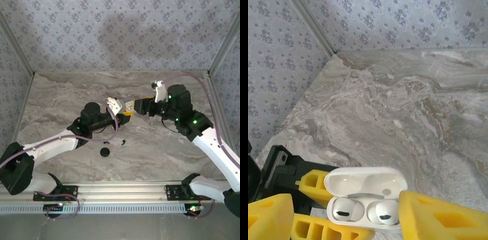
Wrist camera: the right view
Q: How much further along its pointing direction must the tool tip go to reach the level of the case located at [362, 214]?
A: 0.032 m.
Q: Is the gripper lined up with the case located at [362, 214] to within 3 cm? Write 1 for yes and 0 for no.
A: 0
